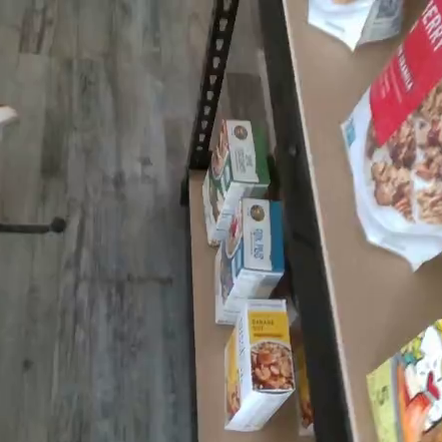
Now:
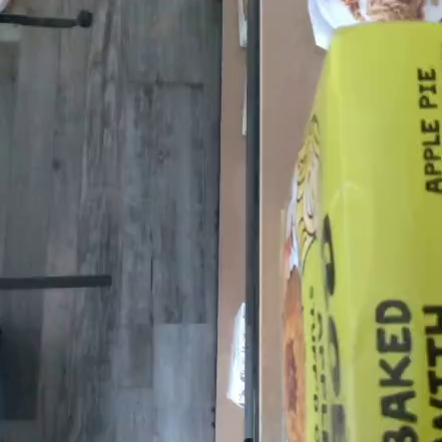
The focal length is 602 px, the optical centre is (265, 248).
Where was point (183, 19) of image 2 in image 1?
[151, 223]
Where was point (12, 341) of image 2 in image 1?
out of view
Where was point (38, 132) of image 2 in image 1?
[9, 332]
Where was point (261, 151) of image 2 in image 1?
[337, 332]
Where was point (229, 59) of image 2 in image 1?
[198, 256]
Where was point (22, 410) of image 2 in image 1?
out of view
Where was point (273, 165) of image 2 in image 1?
[349, 343]
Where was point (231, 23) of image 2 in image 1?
[198, 225]
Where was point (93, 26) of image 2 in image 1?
[66, 231]
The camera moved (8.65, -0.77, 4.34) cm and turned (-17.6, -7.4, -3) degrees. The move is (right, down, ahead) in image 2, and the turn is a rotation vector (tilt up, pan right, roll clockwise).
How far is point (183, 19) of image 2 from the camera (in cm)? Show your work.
Same point in image 1: (151, 223)
Lens distortion: small
Without the rotation = (151, 223) rotated by (17.6, 7.4, 3) degrees = (233, 27)
Disparity in x = 233 - 183 = 50 px
Pixels from centre = 233 - 265 = -32 px
Depth = (focal length * move right - pixels from centre * move ahead) / disparity = (602 * 8.65 - (-32) * 4.34) / 50 = (5207.3 - (-138.88)) / 50 = 5346.18 / 50 = 106.9 cm
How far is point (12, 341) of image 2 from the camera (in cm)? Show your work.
Same point in image 1: out of view, so can't triangulate
Estimated depth: about 93.9 cm
